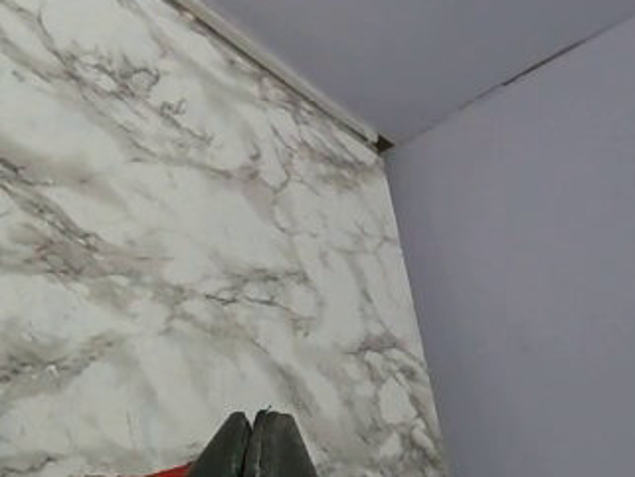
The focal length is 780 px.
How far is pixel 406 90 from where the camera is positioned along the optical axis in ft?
2.61

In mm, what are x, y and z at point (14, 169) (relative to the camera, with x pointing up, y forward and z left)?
(35, 400, 156)

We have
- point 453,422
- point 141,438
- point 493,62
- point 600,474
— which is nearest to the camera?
point 141,438

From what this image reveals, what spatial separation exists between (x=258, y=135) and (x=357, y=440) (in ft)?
0.81

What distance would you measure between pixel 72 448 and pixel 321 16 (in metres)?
0.46

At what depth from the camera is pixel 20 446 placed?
332mm

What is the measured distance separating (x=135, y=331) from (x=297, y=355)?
151mm

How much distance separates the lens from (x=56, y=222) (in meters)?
0.41

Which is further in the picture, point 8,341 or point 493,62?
point 493,62

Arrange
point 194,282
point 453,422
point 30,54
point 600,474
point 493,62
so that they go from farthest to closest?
point 493,62
point 453,422
point 600,474
point 194,282
point 30,54

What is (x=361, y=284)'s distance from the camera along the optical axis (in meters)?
0.66

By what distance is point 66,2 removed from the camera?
49.2 centimetres

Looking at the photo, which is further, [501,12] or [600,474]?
[501,12]

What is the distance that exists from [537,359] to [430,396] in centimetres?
10.2

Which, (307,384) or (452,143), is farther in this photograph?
(452,143)

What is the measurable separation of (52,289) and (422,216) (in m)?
0.49

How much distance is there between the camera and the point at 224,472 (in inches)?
4.16

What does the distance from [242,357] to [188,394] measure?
0.202 feet

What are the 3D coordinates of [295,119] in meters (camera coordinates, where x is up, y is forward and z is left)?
(0.101, 0.688, 0.020)

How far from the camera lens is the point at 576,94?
29.77 inches

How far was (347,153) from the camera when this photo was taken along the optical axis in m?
0.75

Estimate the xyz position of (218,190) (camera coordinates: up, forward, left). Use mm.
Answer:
(32, 545, 69)

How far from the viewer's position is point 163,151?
51.1 cm
